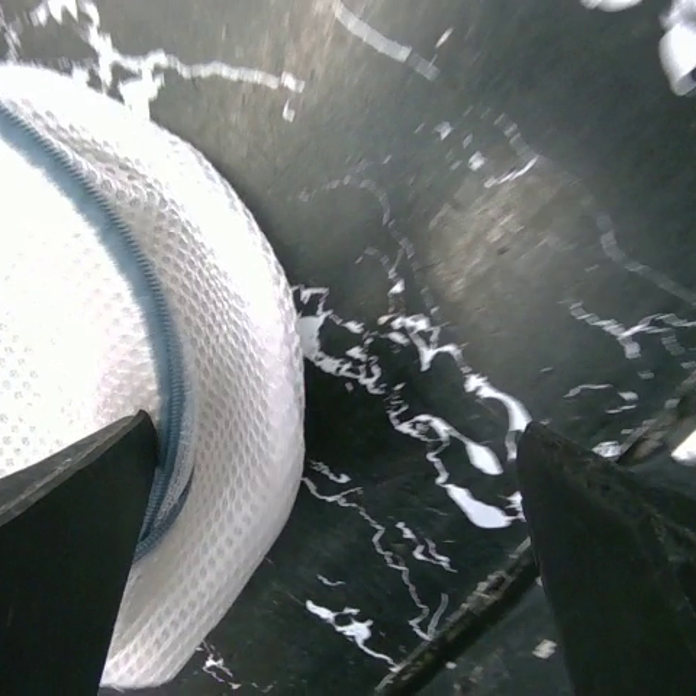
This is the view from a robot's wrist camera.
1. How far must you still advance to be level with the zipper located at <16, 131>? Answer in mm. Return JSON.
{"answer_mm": 40}
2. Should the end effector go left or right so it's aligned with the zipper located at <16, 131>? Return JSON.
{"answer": "left"}
